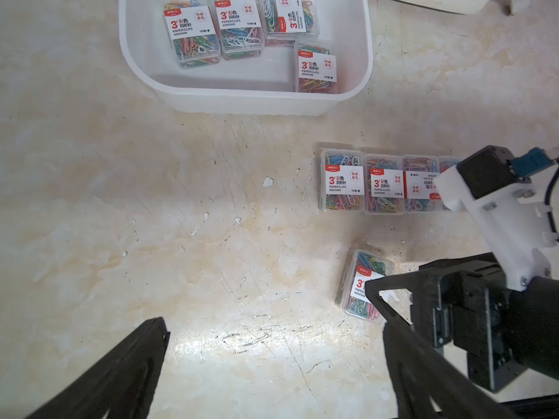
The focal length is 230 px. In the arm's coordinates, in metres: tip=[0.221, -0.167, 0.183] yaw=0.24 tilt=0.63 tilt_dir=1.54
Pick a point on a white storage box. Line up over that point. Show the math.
White storage box: at (223, 79)
Going straight down, the gripper lands at: (240, 272)
Error right in the picture ≈ -0.023 m
Error up in the picture ≈ 0.210 m
Picture right, in the arm's axes = (cos(yaw), sin(yaw)) = (cos(0.24), sin(0.24)) = (0.971, 0.238)
Picture up, in the arm's axes = (-sin(yaw), cos(yaw)) = (-0.238, 0.971)
Move = error right × picture right + error up × picture up = -0.023 × (0.971, 0.238) + 0.210 × (-0.238, 0.971) = (-0.072, 0.198) m
New position = tip + move = (0.221, -0.167) + (-0.072, 0.198) = (0.149, 0.031) m
Length of the move = √((-0.072)² + 0.198²) = 0.211 m
Lined up already (within 0.02 m)? 0.211 ≥ 0.02, so no
